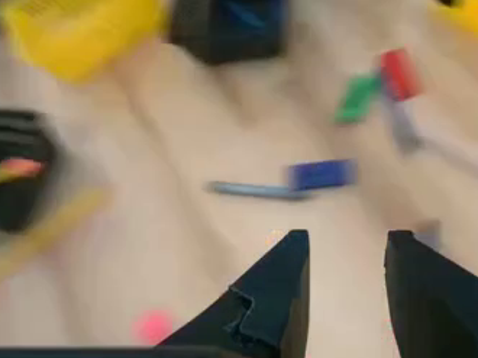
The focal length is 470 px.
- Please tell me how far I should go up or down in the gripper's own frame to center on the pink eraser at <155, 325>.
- 18.0 cm down
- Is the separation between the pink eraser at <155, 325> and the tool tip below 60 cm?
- yes
